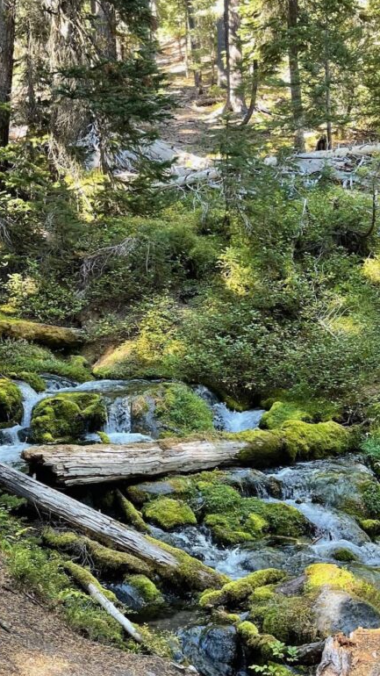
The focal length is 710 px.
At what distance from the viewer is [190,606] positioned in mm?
7064

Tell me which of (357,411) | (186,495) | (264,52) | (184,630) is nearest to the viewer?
(184,630)

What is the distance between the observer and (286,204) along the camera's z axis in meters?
16.3

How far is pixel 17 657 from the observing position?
4.73 m

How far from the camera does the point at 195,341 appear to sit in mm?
13095

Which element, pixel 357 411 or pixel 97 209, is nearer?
pixel 357 411

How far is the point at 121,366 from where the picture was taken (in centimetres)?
1263

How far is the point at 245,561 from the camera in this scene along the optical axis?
26.6ft

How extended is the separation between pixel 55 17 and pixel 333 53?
7445 mm

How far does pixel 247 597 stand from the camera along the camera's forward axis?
7.11m

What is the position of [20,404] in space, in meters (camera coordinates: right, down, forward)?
(-2.51, 0.98, 10.33)

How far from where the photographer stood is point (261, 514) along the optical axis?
908 centimetres

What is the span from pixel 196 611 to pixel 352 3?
18.9 metres

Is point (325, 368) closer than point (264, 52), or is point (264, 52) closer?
point (325, 368)

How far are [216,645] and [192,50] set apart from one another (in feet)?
115

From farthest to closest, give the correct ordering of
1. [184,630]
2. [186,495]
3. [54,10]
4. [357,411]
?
[54,10]
[357,411]
[186,495]
[184,630]

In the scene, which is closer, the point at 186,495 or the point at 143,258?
the point at 186,495

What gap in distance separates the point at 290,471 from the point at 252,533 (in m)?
1.89

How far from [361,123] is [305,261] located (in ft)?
33.8

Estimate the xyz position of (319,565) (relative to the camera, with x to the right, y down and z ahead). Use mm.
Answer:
(1346, 2380, 7341)

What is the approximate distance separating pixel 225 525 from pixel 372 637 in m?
3.56

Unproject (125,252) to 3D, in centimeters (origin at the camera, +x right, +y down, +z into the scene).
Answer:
(-133, -176, 1472)

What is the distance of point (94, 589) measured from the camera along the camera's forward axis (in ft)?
20.9
